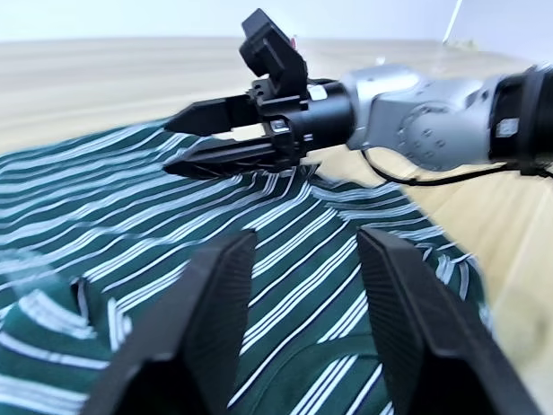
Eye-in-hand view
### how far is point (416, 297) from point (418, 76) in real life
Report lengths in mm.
234

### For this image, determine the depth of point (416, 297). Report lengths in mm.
59

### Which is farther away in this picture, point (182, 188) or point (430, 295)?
point (182, 188)

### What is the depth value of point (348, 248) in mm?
239

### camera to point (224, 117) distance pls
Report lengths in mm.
265

